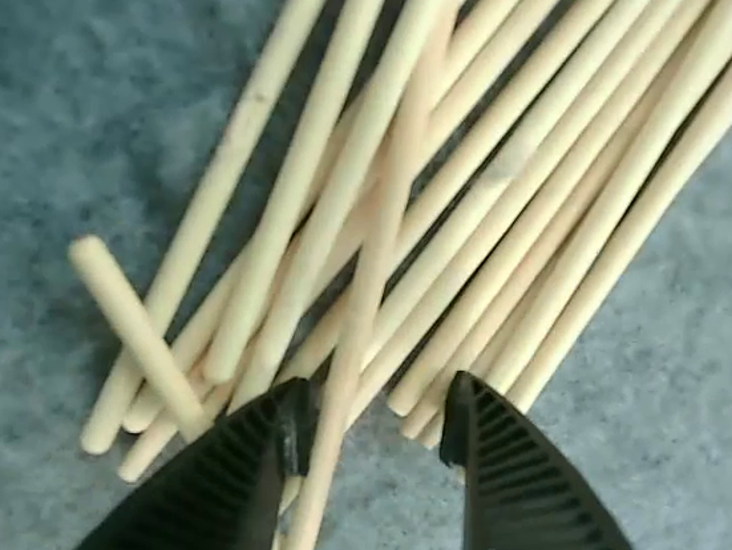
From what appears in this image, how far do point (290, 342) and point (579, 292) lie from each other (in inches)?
2.43

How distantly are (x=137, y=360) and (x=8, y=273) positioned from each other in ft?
0.080

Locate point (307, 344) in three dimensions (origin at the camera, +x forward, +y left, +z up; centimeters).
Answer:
(11.5, 1.1, -1.3)

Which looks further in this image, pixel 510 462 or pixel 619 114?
pixel 619 114

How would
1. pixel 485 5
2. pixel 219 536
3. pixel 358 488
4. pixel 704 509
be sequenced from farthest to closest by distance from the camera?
pixel 704 509
pixel 358 488
pixel 485 5
pixel 219 536

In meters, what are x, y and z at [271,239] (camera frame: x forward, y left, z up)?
(0.104, 0.016, 0.006)

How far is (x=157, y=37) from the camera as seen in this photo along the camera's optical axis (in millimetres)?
91

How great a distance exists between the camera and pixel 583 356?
0.449ft

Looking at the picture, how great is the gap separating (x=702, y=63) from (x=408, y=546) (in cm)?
12.1

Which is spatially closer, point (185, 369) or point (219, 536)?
point (219, 536)

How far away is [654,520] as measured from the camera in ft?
0.531

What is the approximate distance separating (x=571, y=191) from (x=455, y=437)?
5.4 centimetres

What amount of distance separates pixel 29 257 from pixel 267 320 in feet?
0.131

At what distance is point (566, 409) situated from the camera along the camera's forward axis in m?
0.141

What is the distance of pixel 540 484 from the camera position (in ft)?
0.299

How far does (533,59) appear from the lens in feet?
0.363

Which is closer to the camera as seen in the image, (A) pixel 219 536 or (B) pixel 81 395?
(A) pixel 219 536

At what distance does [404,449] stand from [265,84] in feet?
0.266

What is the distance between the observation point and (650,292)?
13.6 cm

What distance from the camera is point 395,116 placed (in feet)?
0.340

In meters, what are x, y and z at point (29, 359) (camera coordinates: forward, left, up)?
(0.101, 0.057, -0.014)

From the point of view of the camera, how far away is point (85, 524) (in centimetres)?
11.3

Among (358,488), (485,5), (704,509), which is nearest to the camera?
(485,5)
